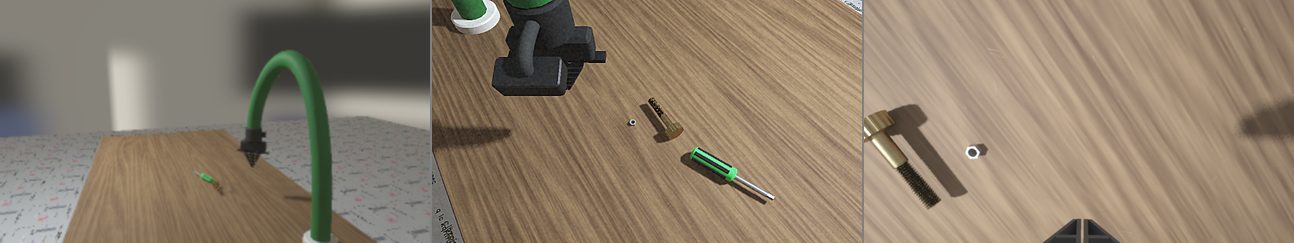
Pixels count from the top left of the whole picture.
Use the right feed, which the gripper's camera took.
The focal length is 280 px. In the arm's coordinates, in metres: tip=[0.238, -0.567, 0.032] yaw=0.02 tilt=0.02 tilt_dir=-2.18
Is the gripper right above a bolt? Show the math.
Bolt: pixel (896, 156)
Going straight down, the gripper lands at: (1084, 141)
Offset right in the picture ≈ -0.134 m
Offset up in the picture ≈ -0.007 m
Picture right, in the arm's axes = (cos(yaw), sin(yaw)) = (cos(0.02), sin(0.02)) = (1.000, 0.020)
Picture up, in the arm's axes = (-sin(yaw), cos(yaw)) = (-0.020, 1.000)
Move = offset right × picture right + offset up × picture up = -0.134 × (1.000, 0.020) + (-0.007) × (-0.020, 1.000) = (-0.134, -0.010) m
New position = tip + move = (0.238, -0.567) + (-0.134, -0.010) = (0.104, -0.577) m
Distance to move = √((-0.134)² + (-0.010)²) = 0.134 m
Lined up (within 0.02 m)? 0.134 ≥ 0.02, so no
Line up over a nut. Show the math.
Nut: pixel (970, 154)
Going straight down, the gripper lands at: (1084, 141)
Offset right in the picture ≈ -0.087 m
Offset up in the picture ≈ -0.010 m
Picture right, in the arm's axes = (cos(yaw), sin(yaw)) = (cos(0.02), sin(0.02)) = (1.000, 0.020)
Picture up, in the arm's axes = (-sin(yaw), cos(yaw)) = (-0.020, 1.000)
Move = offset right × picture right + offset up × picture up = -0.087 × (1.000, 0.020) + (-0.010) × (-0.020, 1.000) = (-0.087, -0.012) m
New position = tip + move = (0.238, -0.567) + (-0.087, -0.012) = (0.151, -0.579) m
Distance to move = √((-0.087)² + (-0.012)²) = 0.088 m
Lined up already (within 0.02 m)? 0.088 ≥ 0.02, so no
